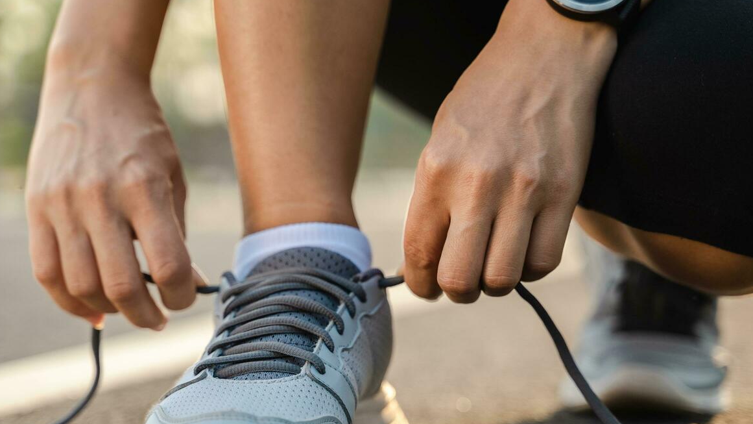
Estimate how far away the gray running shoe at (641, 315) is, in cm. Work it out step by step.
Edge pixels: (612, 252), (612, 407)
Real size across the line of sight ≈ 22.4 cm
Apparent size = 407 − 252 = 155 px
Focal length ≈ 1020 px
Distance from the camera = focal length × real size ÷ apparent size = 1020 × 22.4 ÷ 155 = 147.4 cm
